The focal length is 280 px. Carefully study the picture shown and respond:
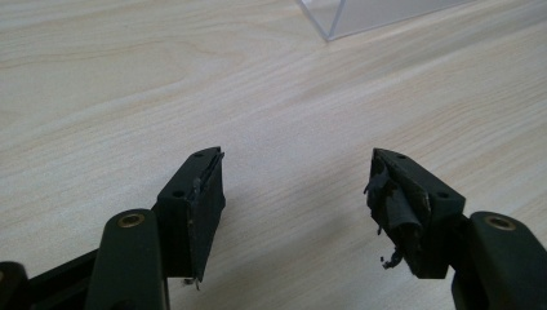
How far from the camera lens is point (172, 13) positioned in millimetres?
162

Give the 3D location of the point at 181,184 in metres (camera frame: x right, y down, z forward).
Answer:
(-0.024, 0.008, 0.073)

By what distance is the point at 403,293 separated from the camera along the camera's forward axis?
0.109 metres

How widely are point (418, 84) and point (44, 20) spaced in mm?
208

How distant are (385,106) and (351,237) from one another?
0.239 ft

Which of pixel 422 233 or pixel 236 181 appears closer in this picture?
pixel 422 233

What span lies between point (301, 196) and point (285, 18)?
111 millimetres

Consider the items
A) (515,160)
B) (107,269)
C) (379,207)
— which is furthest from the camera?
(515,160)

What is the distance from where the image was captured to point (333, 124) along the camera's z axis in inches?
5.54

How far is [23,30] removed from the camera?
0.145 metres

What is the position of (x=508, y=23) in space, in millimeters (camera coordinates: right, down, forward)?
(161, -90, 190)

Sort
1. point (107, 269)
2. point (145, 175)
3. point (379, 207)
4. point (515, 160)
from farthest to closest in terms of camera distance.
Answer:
point (515, 160), point (145, 175), point (379, 207), point (107, 269)

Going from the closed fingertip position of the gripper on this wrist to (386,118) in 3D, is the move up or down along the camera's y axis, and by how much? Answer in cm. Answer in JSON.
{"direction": "up", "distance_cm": 2.7}

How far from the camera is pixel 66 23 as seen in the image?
15.0 cm

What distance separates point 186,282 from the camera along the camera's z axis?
0.103 meters

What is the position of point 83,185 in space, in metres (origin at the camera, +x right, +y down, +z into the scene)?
(-0.079, 0.012, 0.116)

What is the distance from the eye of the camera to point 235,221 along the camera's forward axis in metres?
0.116

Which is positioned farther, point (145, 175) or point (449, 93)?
point (449, 93)

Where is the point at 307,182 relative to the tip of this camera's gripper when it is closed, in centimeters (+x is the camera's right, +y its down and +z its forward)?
(0.6, 0.5, 1.3)

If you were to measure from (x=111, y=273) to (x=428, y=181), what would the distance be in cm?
7.7

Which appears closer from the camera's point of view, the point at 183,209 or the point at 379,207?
the point at 183,209

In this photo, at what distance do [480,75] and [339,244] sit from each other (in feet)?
0.453

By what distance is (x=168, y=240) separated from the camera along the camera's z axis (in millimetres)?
69

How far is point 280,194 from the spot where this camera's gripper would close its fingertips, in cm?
1.5

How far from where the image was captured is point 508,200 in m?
0.132

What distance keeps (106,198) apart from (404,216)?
11.1cm

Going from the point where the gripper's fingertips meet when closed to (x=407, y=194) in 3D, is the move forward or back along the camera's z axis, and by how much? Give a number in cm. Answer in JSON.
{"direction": "back", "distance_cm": 3.6}
